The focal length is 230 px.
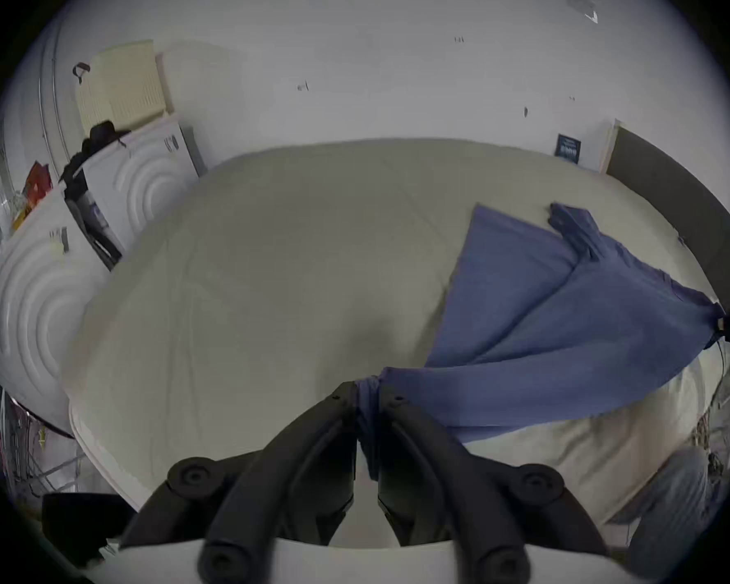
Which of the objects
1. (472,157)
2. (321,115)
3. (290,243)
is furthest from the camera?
(321,115)

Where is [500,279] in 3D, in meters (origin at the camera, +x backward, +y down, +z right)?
(-0.264, -0.016, 0.172)

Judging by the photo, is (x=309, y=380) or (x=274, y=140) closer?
(x=309, y=380)

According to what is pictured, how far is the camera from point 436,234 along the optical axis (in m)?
0.336

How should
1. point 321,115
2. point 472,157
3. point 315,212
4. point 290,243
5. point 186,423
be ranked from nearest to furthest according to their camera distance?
1. point 186,423
2. point 290,243
3. point 315,212
4. point 472,157
5. point 321,115

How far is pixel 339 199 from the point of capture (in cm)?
43.4

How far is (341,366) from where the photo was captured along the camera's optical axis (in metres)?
0.219

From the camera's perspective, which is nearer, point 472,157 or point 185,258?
point 185,258

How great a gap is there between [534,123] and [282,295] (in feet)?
4.128

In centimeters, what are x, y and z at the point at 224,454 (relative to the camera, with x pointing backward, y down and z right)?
(-16.4, 15.9, -13.8)

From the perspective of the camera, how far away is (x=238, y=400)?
0.201 meters

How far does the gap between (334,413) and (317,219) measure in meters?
0.361

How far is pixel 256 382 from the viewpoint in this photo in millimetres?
213

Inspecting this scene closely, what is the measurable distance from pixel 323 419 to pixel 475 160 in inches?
30.27

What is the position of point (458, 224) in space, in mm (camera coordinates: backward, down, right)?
(-353, -112, 153)

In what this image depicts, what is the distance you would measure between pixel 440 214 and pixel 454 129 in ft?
2.507

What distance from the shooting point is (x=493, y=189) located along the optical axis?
44.3 cm

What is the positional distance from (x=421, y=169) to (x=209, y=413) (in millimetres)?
636

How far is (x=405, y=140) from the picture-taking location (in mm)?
797

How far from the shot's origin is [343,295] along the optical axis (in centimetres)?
27.5

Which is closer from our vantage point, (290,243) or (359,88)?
(290,243)

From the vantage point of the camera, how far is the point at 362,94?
72.4 cm

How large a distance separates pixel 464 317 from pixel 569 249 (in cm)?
26.3
